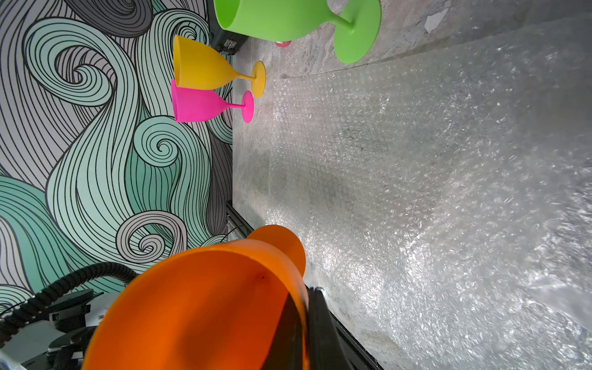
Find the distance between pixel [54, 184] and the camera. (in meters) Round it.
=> 0.48 m.
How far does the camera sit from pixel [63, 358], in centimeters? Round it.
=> 19 cm.
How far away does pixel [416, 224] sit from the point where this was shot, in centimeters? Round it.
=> 22 cm.
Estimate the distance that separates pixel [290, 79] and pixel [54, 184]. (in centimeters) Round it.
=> 59 cm.
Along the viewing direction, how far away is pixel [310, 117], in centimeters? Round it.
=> 34 cm.
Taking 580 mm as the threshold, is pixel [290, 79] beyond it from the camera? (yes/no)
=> No.
